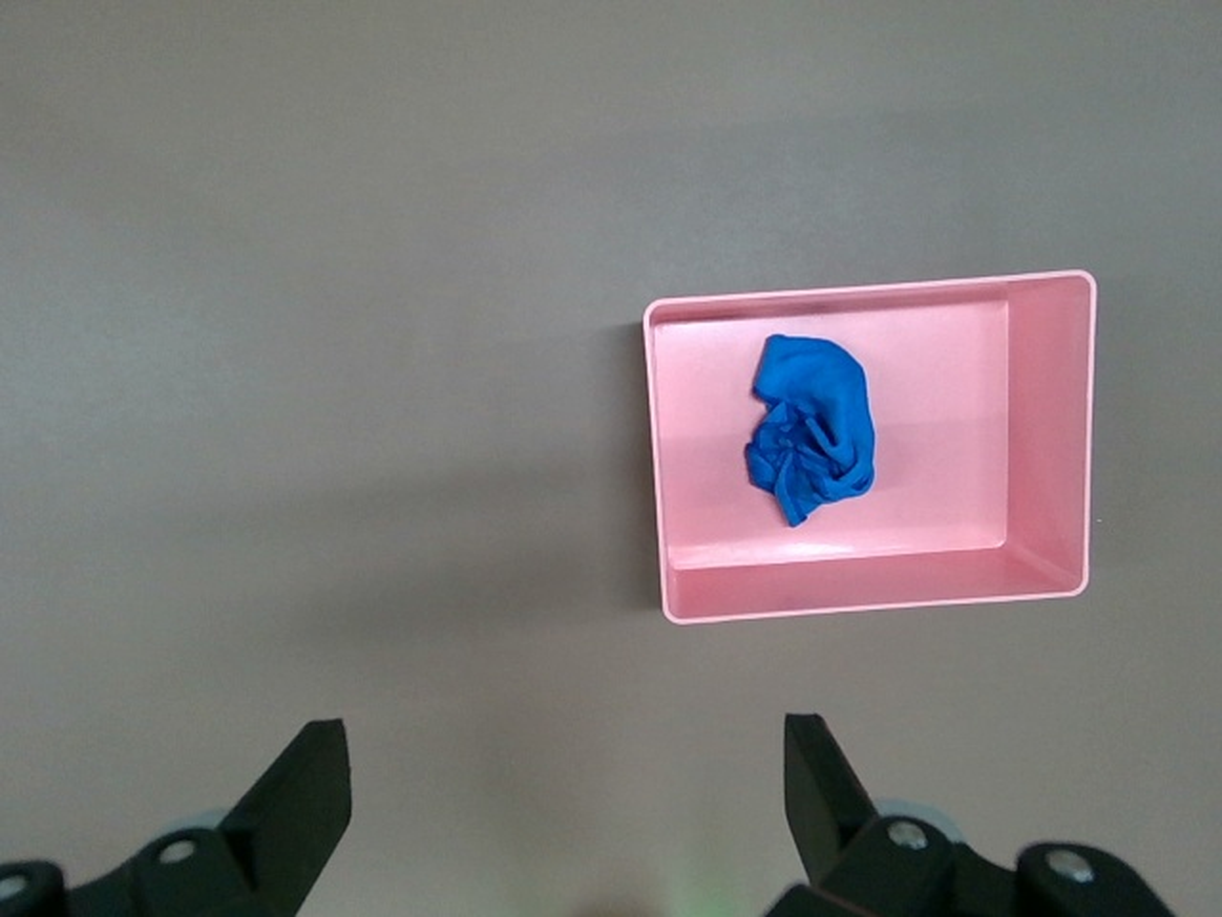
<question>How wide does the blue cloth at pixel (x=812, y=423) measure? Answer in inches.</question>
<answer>3.7</answer>
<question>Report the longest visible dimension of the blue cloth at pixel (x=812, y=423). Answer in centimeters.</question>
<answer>14.3</answer>
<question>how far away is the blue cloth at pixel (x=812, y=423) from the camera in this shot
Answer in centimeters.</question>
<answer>59.6</answer>
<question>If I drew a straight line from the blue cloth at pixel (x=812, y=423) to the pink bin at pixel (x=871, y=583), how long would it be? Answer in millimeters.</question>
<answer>137</answer>
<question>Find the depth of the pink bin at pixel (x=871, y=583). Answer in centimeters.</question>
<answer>59.3</answer>
